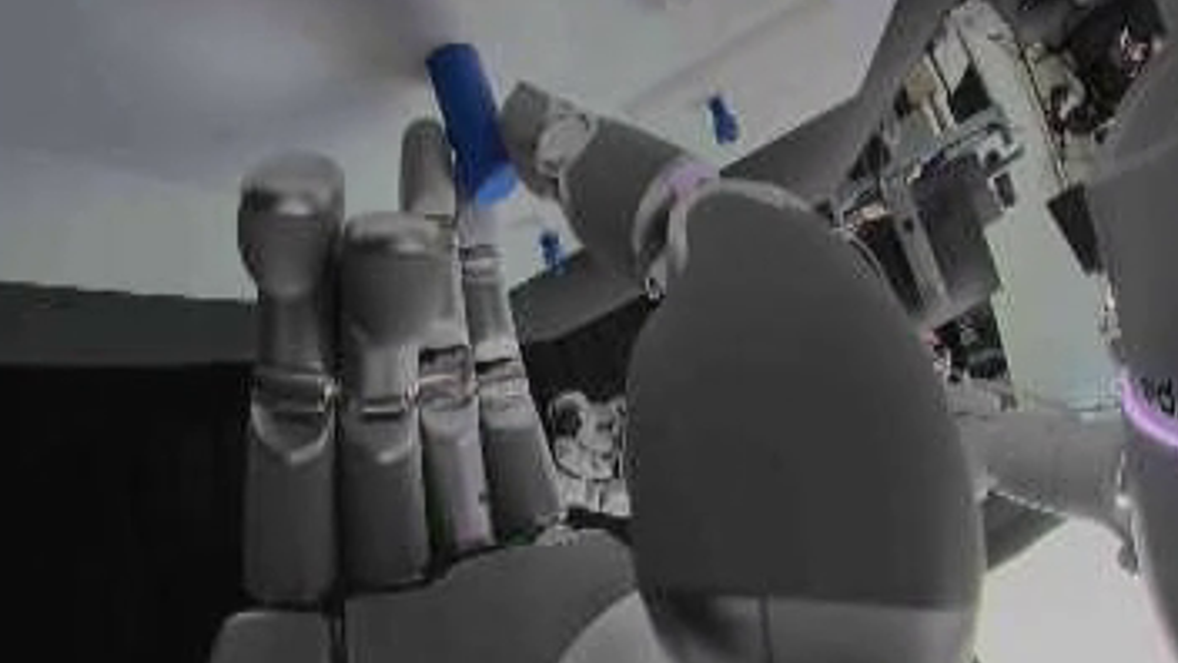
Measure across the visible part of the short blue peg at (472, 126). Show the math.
Physical size ≈ 4.4 cm
Edge pixels: (451, 46), (492, 202)
Size in the image = √((492 − 451)² + (202 − 46)²) = 161 px
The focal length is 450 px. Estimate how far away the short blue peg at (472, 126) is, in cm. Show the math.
Depth = focal length × physical size ÷ size in the image = 450 × 4.4 ÷ 161 = 12.3 cm
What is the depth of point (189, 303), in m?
0.21
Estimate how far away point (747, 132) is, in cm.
29.4
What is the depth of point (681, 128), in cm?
24.2
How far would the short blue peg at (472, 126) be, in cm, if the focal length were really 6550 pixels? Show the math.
Depth = focal length × physical size ÷ size in the image = 6550 × 4.4 ÷ 161 = 179.0 cm
